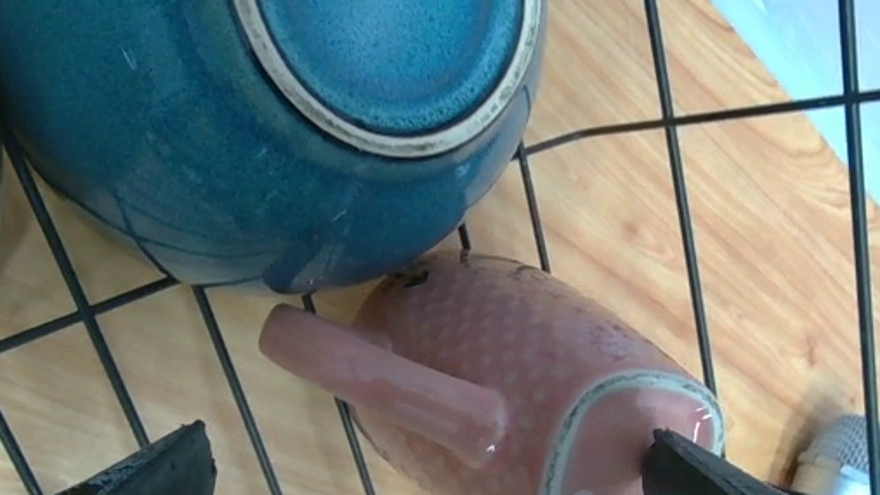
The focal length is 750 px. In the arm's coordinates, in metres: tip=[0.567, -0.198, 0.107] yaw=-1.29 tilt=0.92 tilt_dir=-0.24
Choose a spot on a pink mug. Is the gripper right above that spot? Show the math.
Pink mug: pixel (509, 395)
Spot straight below the gripper: (404, 437)
Gap right in the picture ≈ 0.016 m
Gap up in the picture ≈ 0.010 m
Picture right, in the arm's axes = (cos(yaw), sin(yaw)) = (cos(-1.29), sin(-1.29)) = (0.277, -0.961)
Picture up, in the arm's axes = (-sin(yaw), cos(yaw)) = (0.961, 0.277)
Move = gap right × picture right + gap up × picture up = 0.016 × (0.277, -0.961) + 0.010 × (0.961, 0.277) = (0.014, -0.013) m
Goal = tip + move = (0.567, -0.198) + (0.014, -0.013) = (0.581, -0.211) m
Length of the move = √(0.014² + (-0.013)²) = 0.019 m
Lined up (within 0.02 m)? 0.019 < 0.02, so yes
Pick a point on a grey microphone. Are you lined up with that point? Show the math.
Grey microphone: pixel (832, 476)
Spot straight below the gripper: (404, 437)
Gap right in the picture ≈ 0.274 m
Gap up in the picture ≈ -0.063 m
Picture right, in the arm's axes = (cos(yaw), sin(yaw)) = (cos(-1.29), sin(-1.29)) = (0.277, -0.961)
Picture up, in the arm's axes = (-sin(yaw), cos(yaw)) = (0.961, 0.277)
Move = gap right × picture right + gap up × picture up = 0.274 × (0.277, -0.961) + (-0.063) × (0.961, 0.277) = (0.015, -0.281) m
Goal = tip + move = (0.567, -0.198) + (0.015, -0.281) = (0.582, -0.479) m
Length of the move = √(0.015² + (-0.281)²) = 0.281 m
Lined up (within 0.02 m)? 0.281 ≥ 0.02, so no
